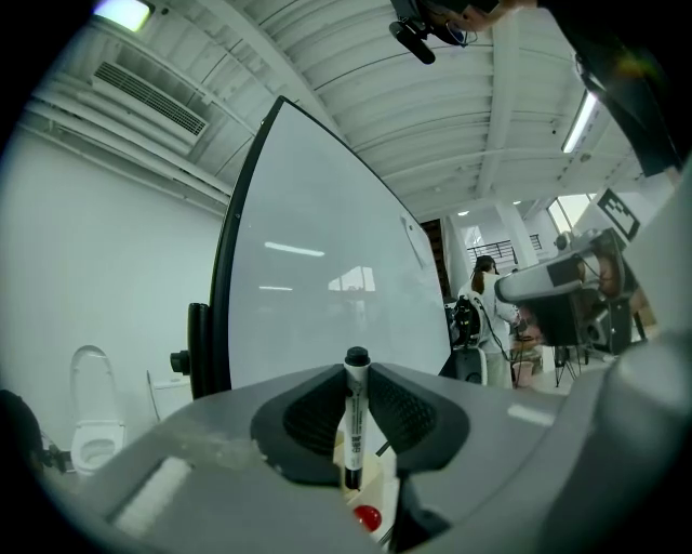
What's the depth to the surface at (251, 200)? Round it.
Somewhere near 19 centimeters.
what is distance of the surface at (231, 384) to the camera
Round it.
The camera is 12 centimeters from the surface at (231, 384).
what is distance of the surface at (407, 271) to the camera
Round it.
Around 59 centimeters.
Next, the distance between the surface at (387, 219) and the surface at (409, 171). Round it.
They're about 147 centimeters apart.
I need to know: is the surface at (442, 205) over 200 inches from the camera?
No
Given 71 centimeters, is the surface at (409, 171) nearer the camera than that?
No
